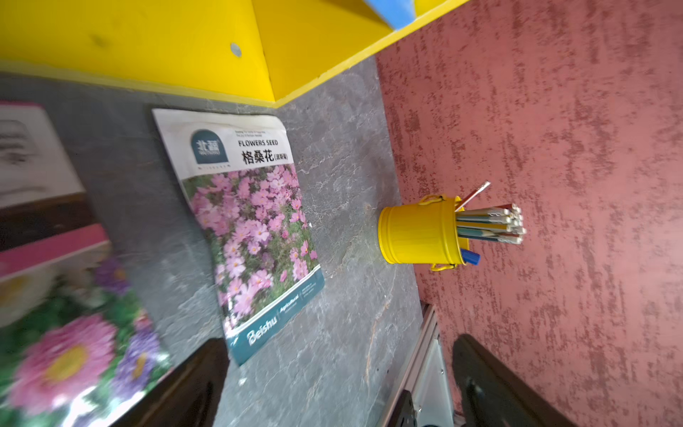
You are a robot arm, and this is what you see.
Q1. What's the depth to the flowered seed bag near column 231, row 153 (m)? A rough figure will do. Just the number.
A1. 0.19

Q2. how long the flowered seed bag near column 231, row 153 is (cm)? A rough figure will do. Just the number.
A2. 17

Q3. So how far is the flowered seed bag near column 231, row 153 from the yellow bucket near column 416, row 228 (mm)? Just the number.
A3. 263

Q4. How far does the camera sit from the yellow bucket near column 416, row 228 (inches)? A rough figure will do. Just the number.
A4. 14

